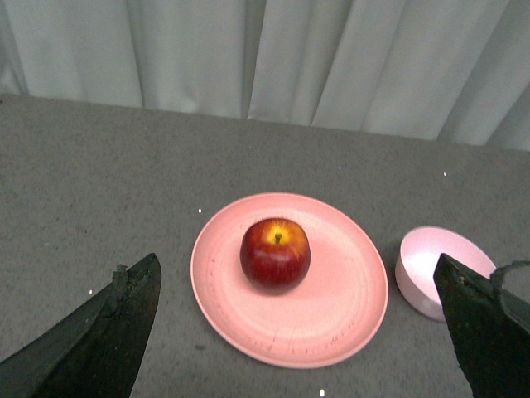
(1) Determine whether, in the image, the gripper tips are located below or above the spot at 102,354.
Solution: above
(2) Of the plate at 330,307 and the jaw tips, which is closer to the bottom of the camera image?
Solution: the plate at 330,307
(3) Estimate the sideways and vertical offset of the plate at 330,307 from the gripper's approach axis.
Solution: right by 6.6 centimetres, then down by 22.4 centimetres
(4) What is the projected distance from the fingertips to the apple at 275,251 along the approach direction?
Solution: 18.7 centimetres
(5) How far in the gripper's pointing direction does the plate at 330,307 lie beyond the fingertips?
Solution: 18.9 centimetres
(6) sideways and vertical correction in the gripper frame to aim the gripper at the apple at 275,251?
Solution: right by 0.1 centimetres, then down by 14.2 centimetres
